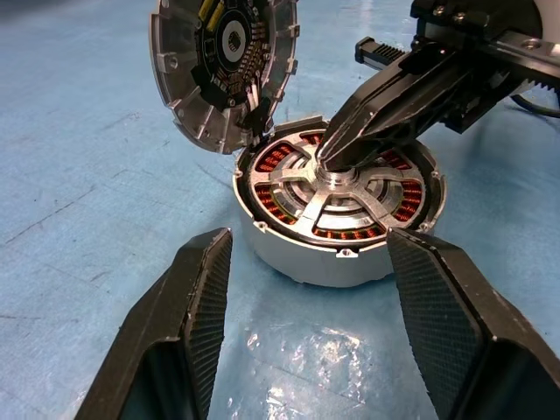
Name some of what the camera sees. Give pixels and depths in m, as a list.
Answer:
- silver motor housing [337, 211]: 0.141 m

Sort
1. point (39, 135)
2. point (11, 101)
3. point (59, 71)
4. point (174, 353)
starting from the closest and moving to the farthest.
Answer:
point (174, 353)
point (39, 135)
point (11, 101)
point (59, 71)

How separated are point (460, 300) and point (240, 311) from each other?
94 mm

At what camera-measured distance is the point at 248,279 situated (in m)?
0.15

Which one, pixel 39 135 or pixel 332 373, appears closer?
pixel 332 373

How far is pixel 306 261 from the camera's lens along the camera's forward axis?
0.425 feet

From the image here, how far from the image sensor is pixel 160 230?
0.17 meters

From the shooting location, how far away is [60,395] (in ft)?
0.39

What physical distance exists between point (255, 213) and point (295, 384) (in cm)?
6.6

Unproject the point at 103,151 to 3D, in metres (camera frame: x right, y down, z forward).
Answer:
(-0.115, -0.039, 0.220)

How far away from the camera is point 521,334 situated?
61mm

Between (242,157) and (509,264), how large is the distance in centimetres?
13.1

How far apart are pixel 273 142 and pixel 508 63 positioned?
0.336 feet

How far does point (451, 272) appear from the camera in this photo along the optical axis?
0.07 metres

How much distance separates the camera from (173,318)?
0.213 ft

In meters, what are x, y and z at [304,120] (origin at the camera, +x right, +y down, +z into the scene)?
(0.013, -0.049, 0.182)

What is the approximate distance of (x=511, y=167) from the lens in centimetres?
20.1

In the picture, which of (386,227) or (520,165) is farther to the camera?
(520,165)
